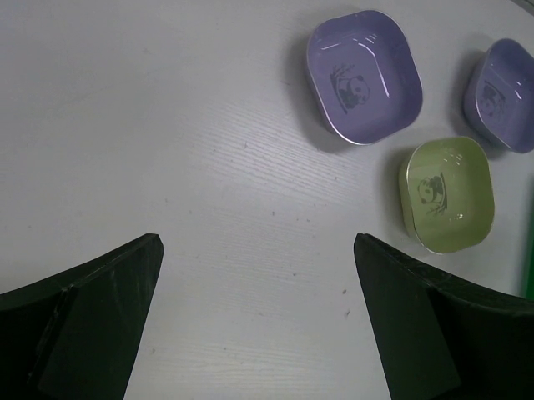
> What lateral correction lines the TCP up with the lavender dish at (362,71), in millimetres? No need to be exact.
Right: 121 mm.
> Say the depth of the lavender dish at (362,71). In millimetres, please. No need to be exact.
Roughly 399 mm.
